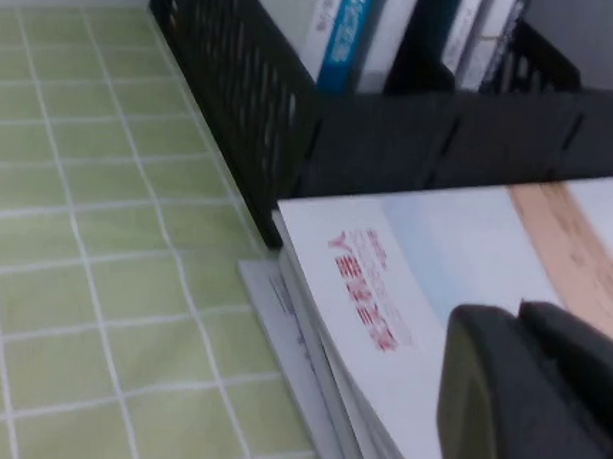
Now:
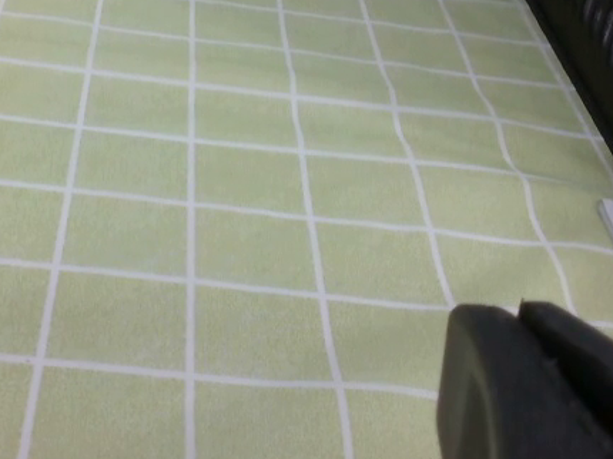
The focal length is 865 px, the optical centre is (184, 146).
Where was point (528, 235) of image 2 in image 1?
[181, 309]
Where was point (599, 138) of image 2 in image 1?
[240, 199]
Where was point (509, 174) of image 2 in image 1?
[166, 253]
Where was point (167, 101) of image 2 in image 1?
out of view
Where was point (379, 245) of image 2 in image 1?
[59, 350]
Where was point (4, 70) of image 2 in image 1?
out of view
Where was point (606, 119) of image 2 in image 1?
[244, 181]
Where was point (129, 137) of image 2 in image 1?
out of view
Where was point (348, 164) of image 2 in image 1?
[31, 275]
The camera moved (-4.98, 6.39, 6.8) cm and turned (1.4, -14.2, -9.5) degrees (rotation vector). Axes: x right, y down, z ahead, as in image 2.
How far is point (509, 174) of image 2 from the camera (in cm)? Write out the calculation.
In image 1: (166, 253)
Lens distortion: small
Without the rotation = (166, 253) rotated by (-1.4, 14.2, 9.5) degrees = (363, 291)
Disparity in x = 363 - 509 = -146 px
Pixels from centre = 363 - 184 = 179 px
Depth = (focal length * move right - pixels from centre * move ahead) / disparity = (865 * (-4.98) - 179 * 6.8) / (-146) = (-4307.7 - 1217.2) / (-146) = -5524.9 / (-146) = 37.8 cm
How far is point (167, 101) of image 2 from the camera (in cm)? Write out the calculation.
In image 1: out of view, so can't triangulate
Estimated depth ~ 39.6 cm
